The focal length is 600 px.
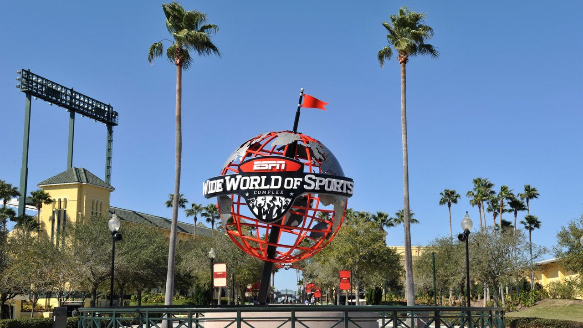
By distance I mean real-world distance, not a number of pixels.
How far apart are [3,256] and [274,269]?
32.1m

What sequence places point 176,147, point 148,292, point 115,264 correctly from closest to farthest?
point 176,147 → point 115,264 → point 148,292

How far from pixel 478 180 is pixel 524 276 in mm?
12219

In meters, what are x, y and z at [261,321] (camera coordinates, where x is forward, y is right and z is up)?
(15.86, -0.79, -4.19)

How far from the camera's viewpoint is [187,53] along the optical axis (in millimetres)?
30172

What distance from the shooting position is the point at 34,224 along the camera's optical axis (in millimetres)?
55625

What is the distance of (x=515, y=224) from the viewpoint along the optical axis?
71000 mm

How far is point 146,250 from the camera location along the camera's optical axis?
45.8m

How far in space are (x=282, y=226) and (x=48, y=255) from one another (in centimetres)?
2654

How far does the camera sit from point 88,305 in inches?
2183

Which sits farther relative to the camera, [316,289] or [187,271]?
[316,289]

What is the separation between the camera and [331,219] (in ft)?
64.7

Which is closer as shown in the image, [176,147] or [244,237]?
[244,237]

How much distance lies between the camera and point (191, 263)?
6091 cm

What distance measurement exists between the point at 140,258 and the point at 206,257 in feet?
54.7

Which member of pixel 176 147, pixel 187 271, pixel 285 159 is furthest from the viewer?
pixel 187 271

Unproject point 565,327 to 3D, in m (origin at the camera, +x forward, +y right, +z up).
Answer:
(29.67, 13.64, -8.15)

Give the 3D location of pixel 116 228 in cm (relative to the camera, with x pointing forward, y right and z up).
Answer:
(2405, -706, -260)

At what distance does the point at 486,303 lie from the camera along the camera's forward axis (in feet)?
185

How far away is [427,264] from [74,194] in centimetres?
4058

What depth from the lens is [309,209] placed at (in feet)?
61.7

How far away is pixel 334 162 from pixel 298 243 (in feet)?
10.1
